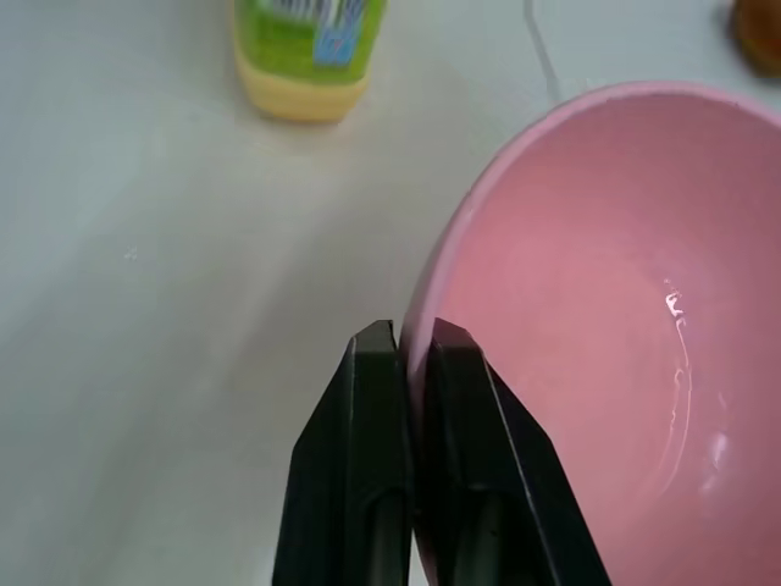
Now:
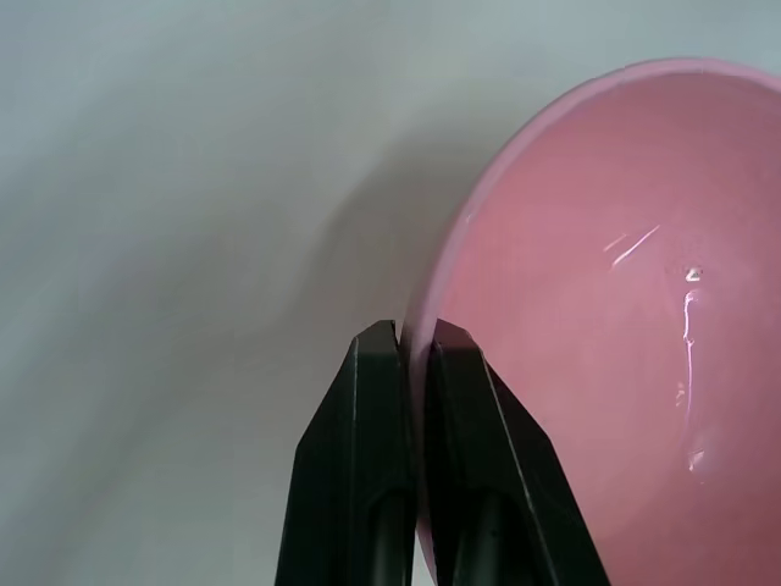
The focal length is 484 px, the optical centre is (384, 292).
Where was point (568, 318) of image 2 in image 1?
hidden
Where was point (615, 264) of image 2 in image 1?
hidden
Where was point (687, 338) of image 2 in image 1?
hidden
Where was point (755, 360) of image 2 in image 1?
hidden
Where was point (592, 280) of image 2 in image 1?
hidden
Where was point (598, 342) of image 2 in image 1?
hidden
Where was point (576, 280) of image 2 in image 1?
hidden
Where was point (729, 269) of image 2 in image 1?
hidden
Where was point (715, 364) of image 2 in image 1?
hidden
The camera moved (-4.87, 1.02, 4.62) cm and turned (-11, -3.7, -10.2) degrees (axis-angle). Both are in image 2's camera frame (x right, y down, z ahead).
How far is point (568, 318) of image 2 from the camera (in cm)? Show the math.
In image 1: hidden, so can't triangulate
Estimated depth ≈ 13.3 cm
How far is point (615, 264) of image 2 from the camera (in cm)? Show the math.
In image 1: hidden, so can't triangulate
Estimated depth ≈ 13.5 cm
